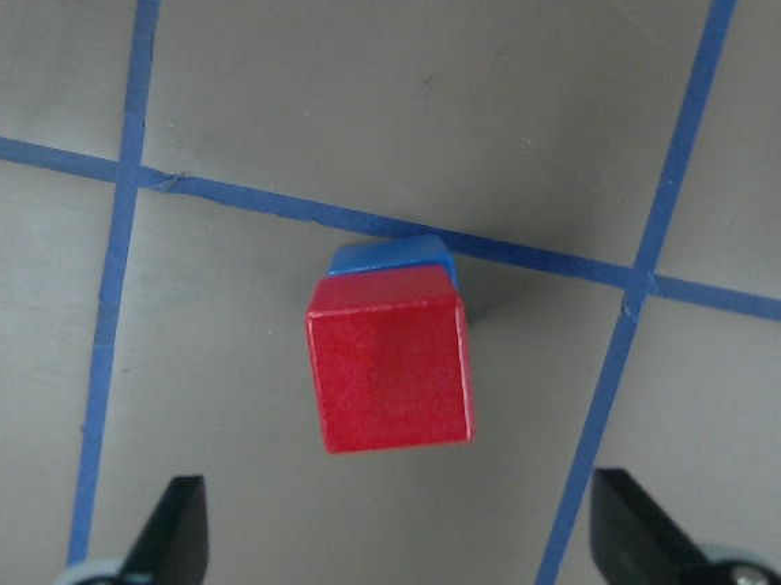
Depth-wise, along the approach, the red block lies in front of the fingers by 4.1 cm.
